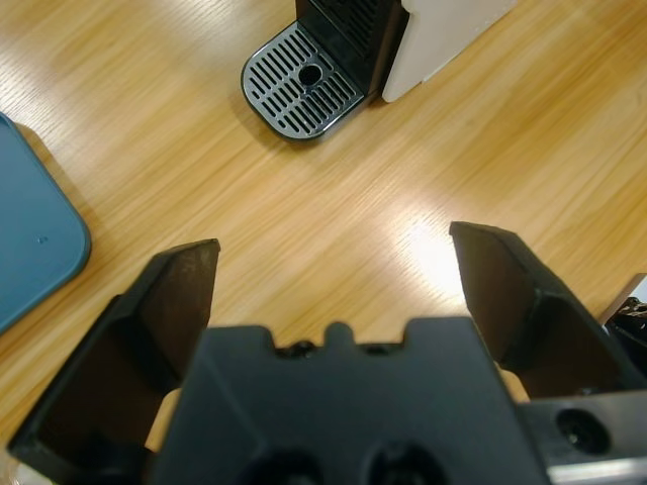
sensor-to-drip tray at (304, 82) distance: 10 in
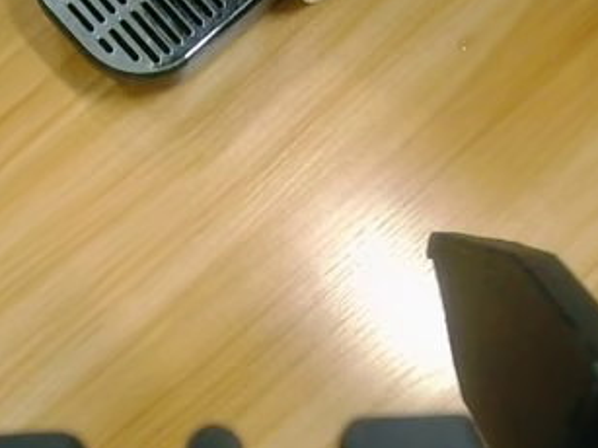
sensor-to-spot at (470, 191) distance: 12 in
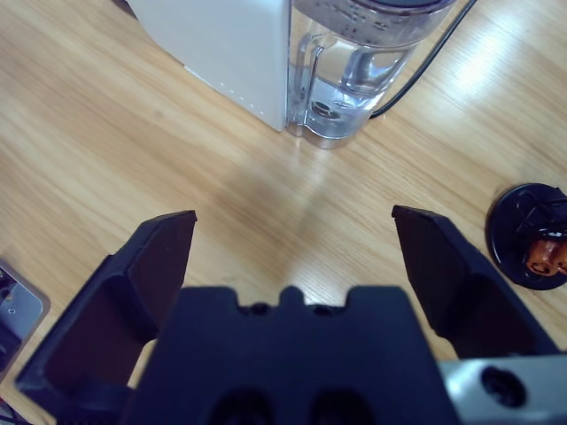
sensor-to-black round stand at (527, 234) distance: 10 in
